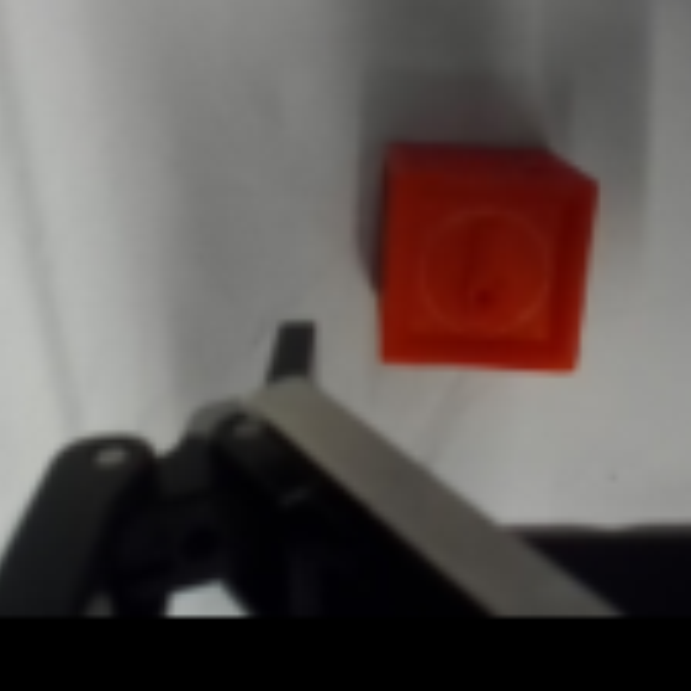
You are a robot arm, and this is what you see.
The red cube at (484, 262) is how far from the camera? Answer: roughly 201 mm
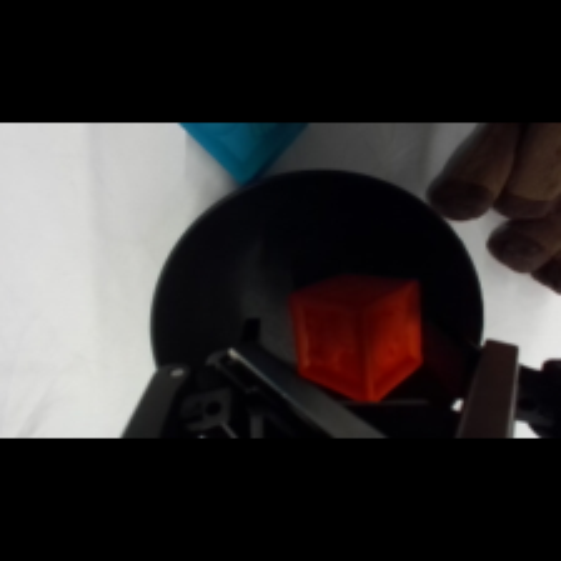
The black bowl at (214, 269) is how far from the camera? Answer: roughly 190 mm
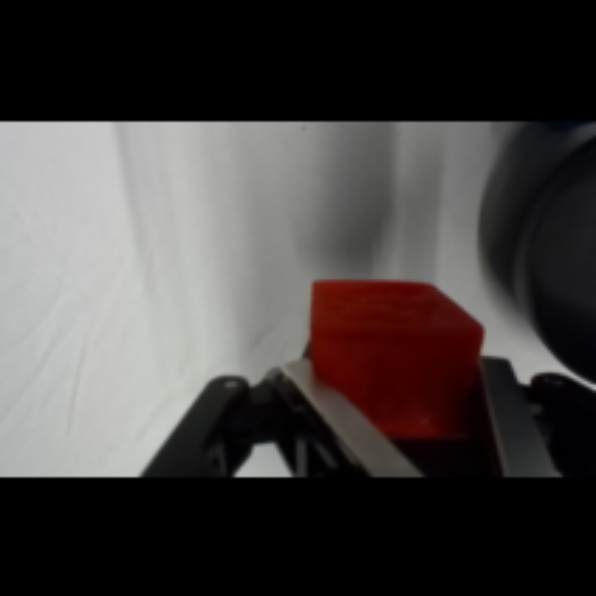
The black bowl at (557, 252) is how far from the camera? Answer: roughly 244 mm
